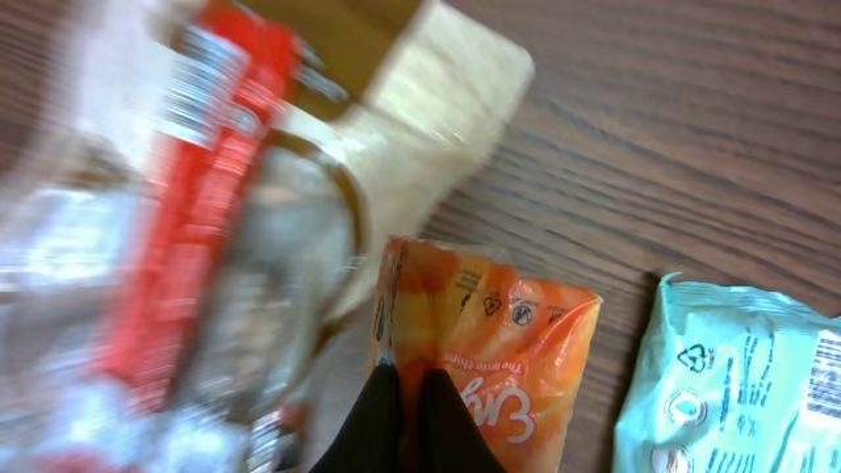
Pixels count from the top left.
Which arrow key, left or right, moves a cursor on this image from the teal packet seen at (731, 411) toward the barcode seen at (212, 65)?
left
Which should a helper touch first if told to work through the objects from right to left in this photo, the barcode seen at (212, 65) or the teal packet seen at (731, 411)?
the teal packet
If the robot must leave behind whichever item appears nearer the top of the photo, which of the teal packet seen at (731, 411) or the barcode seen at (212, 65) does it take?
the teal packet
